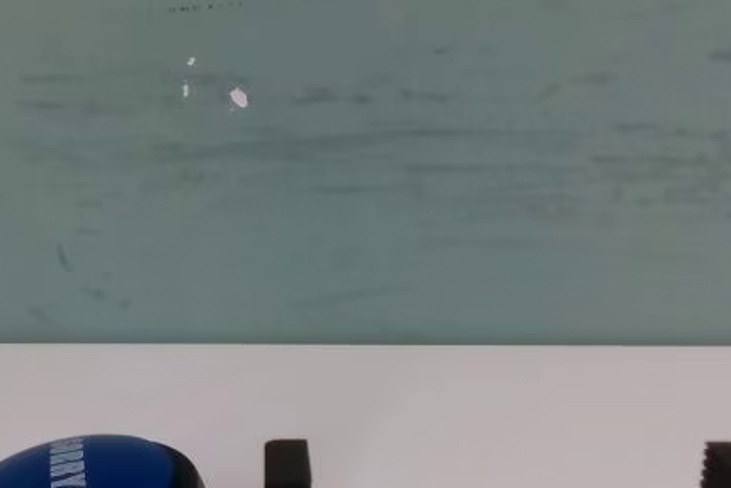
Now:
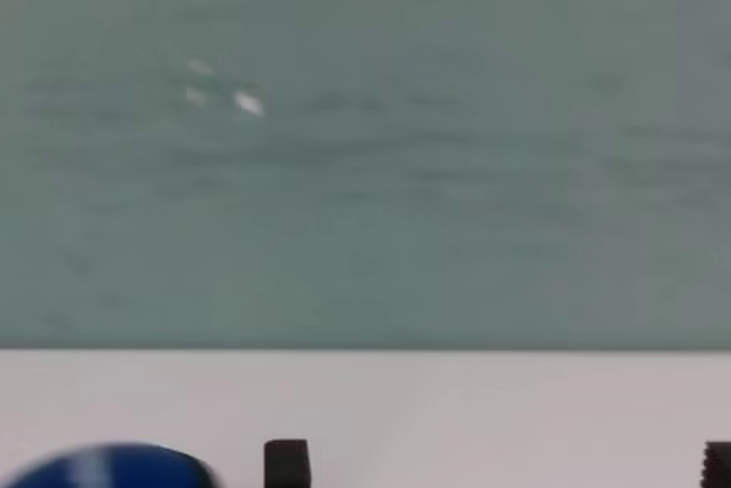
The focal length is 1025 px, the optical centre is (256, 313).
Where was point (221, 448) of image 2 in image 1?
[199, 445]
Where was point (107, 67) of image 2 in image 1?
[97, 59]
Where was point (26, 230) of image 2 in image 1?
[10, 220]
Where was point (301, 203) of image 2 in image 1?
[287, 202]
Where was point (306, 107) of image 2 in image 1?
[295, 108]
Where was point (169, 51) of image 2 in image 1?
[159, 46]
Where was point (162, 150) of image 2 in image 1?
[149, 145]
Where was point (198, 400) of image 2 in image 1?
[177, 396]
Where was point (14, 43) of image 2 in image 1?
[4, 32]
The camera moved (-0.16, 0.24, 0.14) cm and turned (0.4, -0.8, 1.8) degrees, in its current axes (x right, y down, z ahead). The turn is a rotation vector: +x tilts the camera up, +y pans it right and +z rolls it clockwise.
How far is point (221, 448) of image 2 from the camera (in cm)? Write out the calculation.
Same point in image 1: (199, 445)
Lens distortion: small
Without the rotation = (199, 445) rotated by (-0.4, 0.8, -1.8) degrees = (218, 454)
Parallax in y = 454 - 448 = 6 px, too small to triangulate
Depth by eye: about 42.2 cm
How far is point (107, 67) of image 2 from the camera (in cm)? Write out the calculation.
Same point in image 1: (97, 59)
Lens distortion: small
Without the rotation = (97, 59) rotated by (-0.4, 0.8, -1.8) degrees = (104, 72)
Parallax in y = 72 - 67 = 5 px, too small to triangulate
Depth by eye: about 49.9 cm
